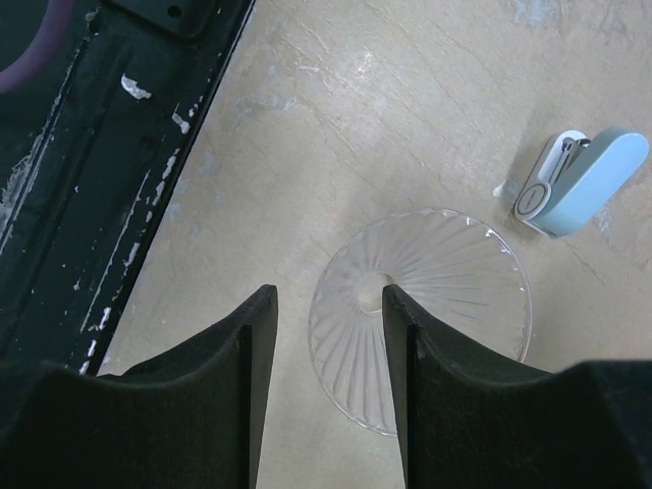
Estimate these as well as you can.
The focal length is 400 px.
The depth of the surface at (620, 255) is 263 millimetres.
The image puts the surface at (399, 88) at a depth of 231 millimetres.
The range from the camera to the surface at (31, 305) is 208 millimetres.
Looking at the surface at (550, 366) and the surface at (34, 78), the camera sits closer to the surface at (34, 78).
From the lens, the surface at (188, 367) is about 74 millimetres away.
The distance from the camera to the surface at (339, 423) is 245 millimetres.
